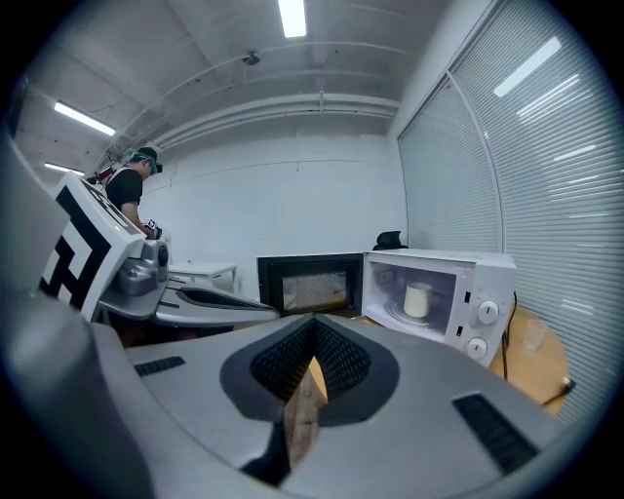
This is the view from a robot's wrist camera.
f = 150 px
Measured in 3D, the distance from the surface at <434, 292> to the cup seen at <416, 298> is 20cm.
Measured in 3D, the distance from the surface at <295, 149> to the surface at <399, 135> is 148cm.
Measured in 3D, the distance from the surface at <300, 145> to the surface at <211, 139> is 171cm.
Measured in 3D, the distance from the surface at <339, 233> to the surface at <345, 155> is 117cm.
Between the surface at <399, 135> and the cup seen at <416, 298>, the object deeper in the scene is the surface at <399, 135>.
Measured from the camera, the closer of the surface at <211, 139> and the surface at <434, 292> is the surface at <434, 292>.
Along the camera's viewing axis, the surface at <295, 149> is 197cm out.
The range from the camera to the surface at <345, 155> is 195cm.
